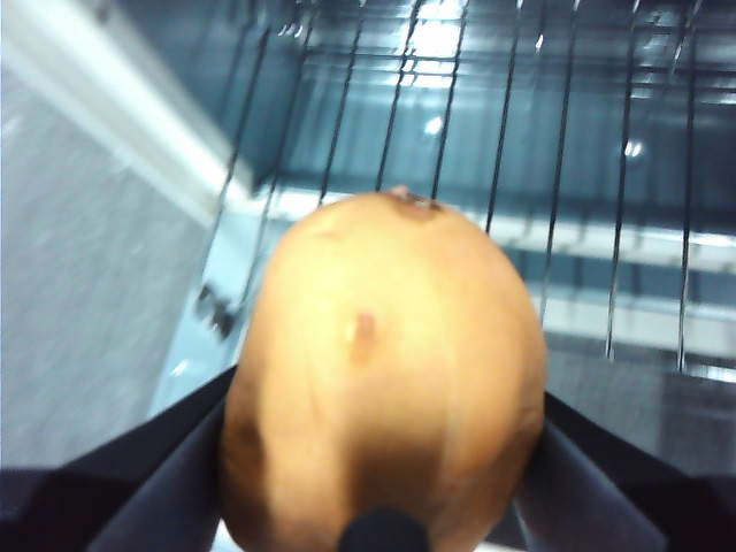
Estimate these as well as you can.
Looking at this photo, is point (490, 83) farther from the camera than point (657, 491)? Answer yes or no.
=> yes
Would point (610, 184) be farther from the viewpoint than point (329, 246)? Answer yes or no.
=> yes
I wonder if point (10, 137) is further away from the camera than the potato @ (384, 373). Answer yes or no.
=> yes
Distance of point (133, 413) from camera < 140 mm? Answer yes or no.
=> no
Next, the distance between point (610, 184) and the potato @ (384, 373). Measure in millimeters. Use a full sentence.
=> The actual distance between point (610, 184) and the potato @ (384, 373) is close to 217 mm.
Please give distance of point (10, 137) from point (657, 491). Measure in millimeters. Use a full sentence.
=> Point (10, 137) and point (657, 491) are 428 mm apart.
